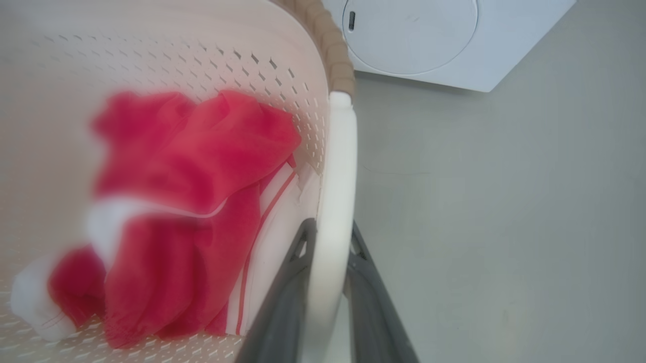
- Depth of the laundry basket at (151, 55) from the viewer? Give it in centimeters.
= 16.9
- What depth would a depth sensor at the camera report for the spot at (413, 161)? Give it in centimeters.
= 26.1
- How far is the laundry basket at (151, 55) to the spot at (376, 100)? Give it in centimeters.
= 20.7
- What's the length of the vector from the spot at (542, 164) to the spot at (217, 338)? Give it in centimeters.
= 34.2
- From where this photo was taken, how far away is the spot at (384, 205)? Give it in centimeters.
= 25.3
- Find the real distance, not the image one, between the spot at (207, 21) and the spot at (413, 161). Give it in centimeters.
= 21.4
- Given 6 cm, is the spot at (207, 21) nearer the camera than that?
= no
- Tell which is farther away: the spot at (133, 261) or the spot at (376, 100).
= spot at (376, 100)
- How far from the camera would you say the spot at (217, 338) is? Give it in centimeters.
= 17.5
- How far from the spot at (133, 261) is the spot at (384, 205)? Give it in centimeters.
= 20.7
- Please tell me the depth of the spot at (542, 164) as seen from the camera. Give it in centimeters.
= 25.5
